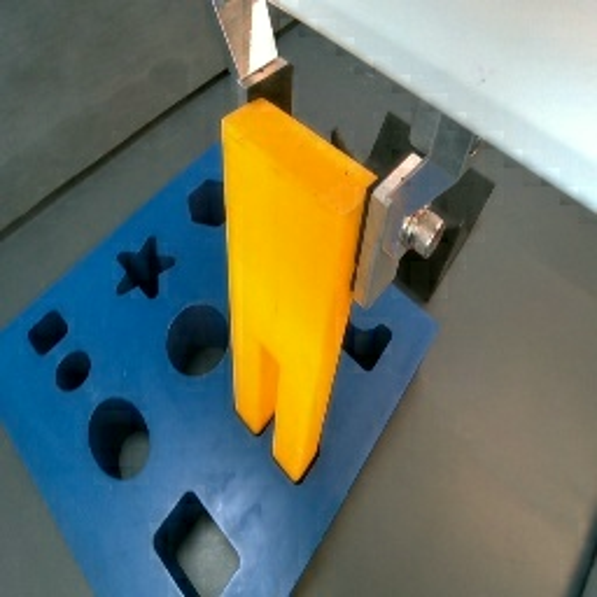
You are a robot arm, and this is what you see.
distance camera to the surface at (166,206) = 30.1 centimeters.
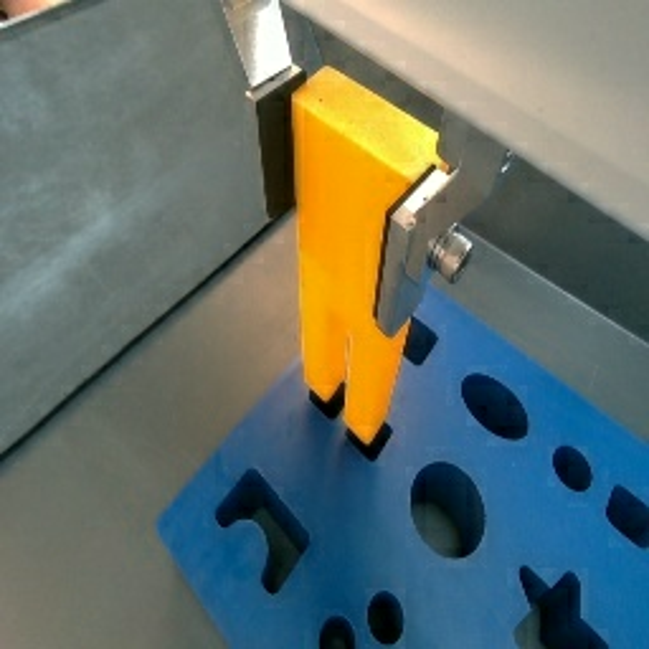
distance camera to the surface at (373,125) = 12.3 centimeters.
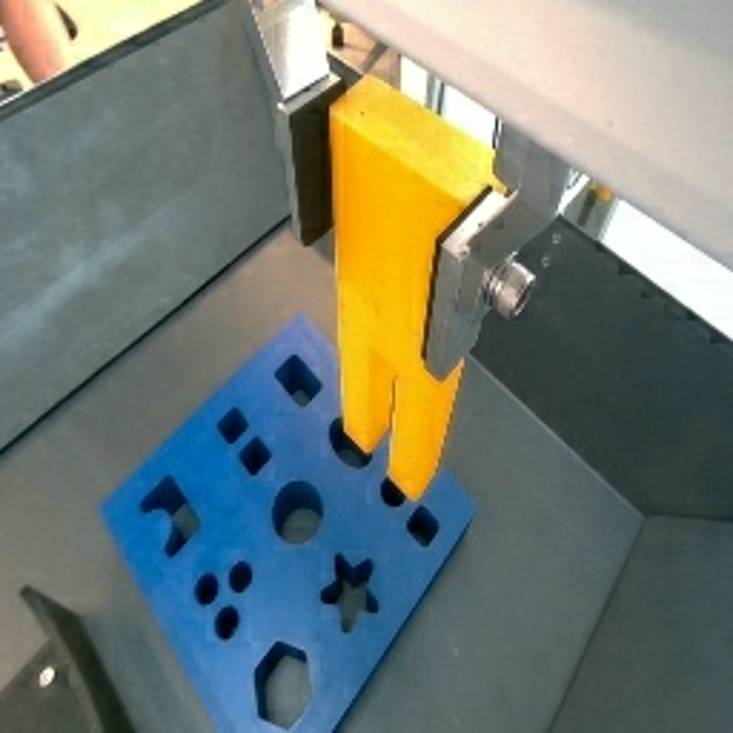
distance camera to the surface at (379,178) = 13.1 centimeters.
